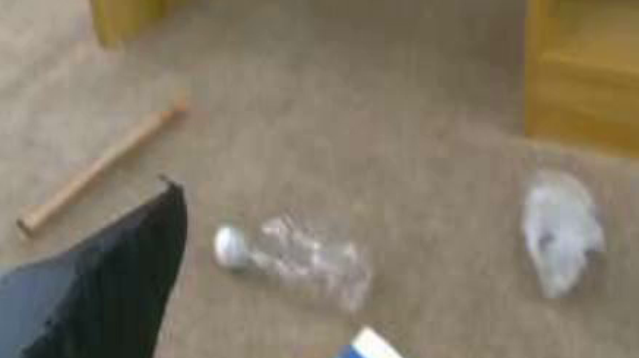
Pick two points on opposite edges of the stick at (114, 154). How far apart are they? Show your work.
True span ≈ 25.6 cm
Edge pixels: (20, 231), (185, 97)
Span in pixels = sqrt((185 - 20)^2 + (231 - 97)^2) = 213 px
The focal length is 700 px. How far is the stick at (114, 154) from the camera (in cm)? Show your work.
Depth = focal length * true span / span in pixels = 700 * 25.6 / 213 = 84.1 cm
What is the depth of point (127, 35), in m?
1.130
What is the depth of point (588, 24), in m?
0.894
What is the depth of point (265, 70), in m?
1.042
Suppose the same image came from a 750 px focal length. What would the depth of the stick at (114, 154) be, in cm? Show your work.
Depth = focal length * true span / span in pixels = 750 * 25.6 / 213 = 90.1 cm
